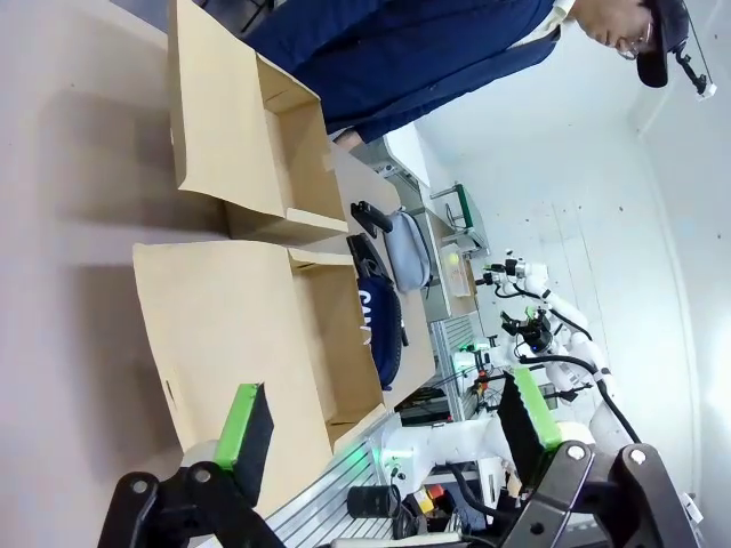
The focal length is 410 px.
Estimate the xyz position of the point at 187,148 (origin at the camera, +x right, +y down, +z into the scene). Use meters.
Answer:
(-0.142, -0.105, 0.300)

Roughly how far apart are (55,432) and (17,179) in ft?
0.669

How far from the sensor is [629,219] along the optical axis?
3060mm

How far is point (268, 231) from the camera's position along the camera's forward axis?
1.691ft

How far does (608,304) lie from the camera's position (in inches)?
122.64

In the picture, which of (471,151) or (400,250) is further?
(471,151)

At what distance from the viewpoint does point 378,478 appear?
98.3 centimetres

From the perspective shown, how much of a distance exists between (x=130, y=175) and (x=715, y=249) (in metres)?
3.542

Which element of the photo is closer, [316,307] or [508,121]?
[316,307]

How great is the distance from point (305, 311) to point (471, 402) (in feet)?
6.201

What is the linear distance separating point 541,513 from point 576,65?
10.510ft

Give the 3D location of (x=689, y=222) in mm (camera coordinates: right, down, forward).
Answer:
(2657, -476, 2636)

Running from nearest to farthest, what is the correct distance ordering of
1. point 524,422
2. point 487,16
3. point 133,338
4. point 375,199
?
point 524,422, point 133,338, point 487,16, point 375,199

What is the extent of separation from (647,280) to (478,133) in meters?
1.936

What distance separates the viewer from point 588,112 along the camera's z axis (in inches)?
117.20

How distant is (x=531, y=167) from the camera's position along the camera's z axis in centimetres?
337.4

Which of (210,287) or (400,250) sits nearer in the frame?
(210,287)

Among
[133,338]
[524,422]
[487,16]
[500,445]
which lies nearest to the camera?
[524,422]

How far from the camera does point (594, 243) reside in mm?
3174

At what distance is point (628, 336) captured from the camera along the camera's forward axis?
3036 mm

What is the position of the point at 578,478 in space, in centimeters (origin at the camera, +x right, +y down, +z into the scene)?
(5.1, 4.8, 8.3)

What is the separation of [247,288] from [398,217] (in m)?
0.773

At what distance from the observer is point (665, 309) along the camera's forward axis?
2916 millimetres
